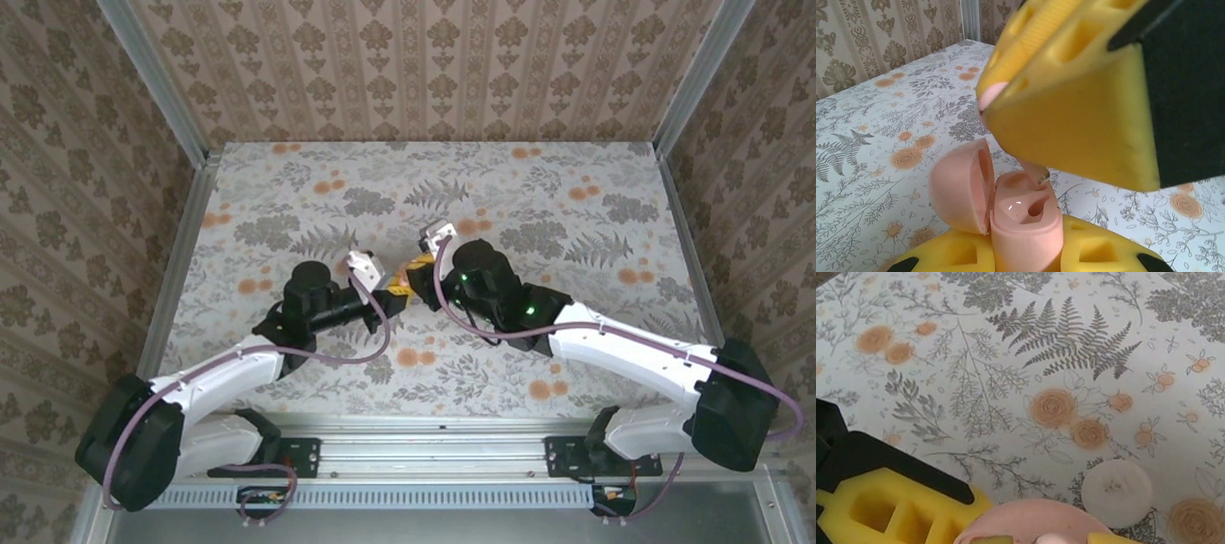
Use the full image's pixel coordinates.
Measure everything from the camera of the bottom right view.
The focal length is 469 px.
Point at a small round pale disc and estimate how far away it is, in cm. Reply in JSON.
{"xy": [1117, 490], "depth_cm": 32.0}
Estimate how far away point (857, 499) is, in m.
0.114
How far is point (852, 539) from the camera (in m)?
0.110
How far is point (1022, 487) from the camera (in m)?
0.355
